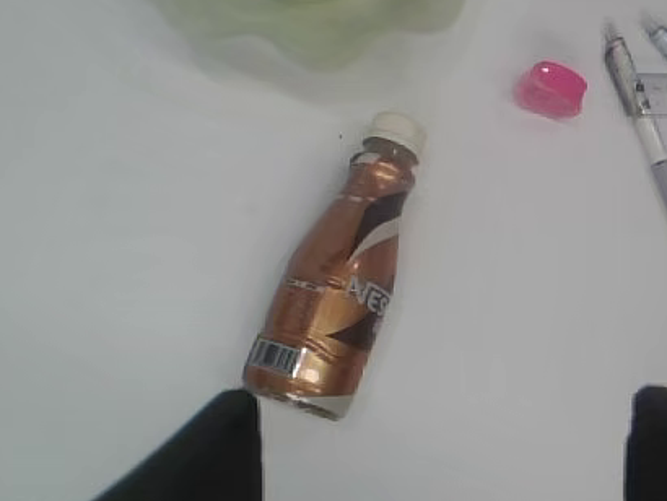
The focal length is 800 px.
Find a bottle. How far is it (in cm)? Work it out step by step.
Pixel: (311, 350)
Edge pixels: (291, 402), (402, 116)
Size in pixels = √((402 − 291)² + (402 − 116)²) = 307 px
Physical size ≈ 16.3 cm
Depth = focal length × physical size / size in pixels = 800 × 16.3 / 307 = 42.5 cm
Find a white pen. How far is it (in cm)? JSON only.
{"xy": [619, 62], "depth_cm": 50.4}
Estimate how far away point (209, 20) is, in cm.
47.4
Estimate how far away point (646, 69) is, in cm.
51.6
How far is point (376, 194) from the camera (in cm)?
42.4
